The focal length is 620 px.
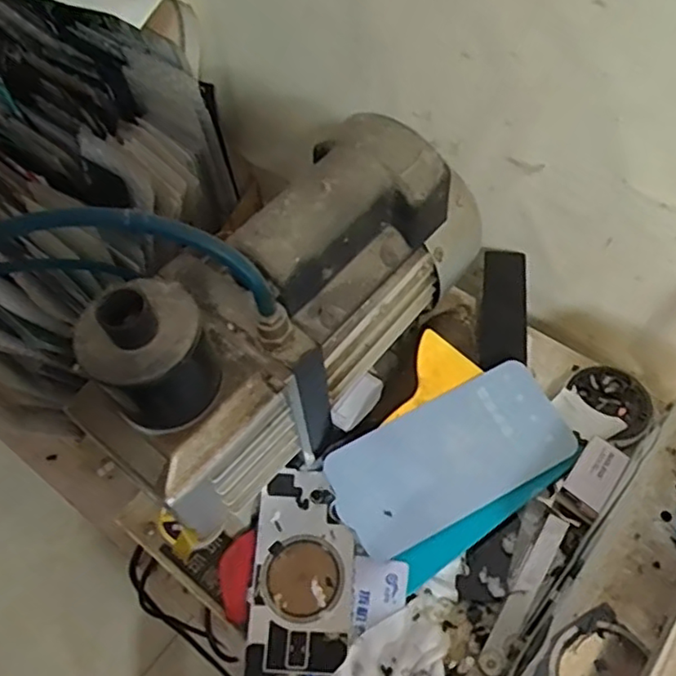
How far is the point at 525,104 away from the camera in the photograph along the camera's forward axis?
0.449 metres

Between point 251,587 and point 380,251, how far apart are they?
0.228 metres

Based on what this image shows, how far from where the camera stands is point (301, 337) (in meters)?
0.326

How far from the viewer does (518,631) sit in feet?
1.200

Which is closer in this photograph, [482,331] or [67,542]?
[482,331]

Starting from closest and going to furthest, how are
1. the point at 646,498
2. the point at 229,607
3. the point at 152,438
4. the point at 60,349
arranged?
the point at 152,438 < the point at 646,498 < the point at 229,607 < the point at 60,349

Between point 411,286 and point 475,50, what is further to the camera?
point 475,50

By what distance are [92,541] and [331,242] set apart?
4.973 ft

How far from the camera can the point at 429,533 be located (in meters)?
0.395

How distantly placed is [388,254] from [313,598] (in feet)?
0.721

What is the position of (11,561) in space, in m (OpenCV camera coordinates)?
(-0.835, 0.570, 1.566)

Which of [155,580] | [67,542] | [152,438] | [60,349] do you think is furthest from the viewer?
[67,542]

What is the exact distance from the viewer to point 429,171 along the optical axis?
1.186 feet

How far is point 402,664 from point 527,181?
0.351 meters

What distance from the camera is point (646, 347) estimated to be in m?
0.514

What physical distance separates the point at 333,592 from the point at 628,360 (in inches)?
12.72

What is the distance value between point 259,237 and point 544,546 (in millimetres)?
258

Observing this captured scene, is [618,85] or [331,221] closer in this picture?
[331,221]

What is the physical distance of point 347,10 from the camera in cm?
50.8

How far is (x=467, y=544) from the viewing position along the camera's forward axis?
393mm

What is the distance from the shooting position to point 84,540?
1590mm

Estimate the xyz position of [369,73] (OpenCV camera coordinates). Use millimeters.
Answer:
(26, -217, 522)

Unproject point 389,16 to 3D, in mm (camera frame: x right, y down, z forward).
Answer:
(39, -239, 473)
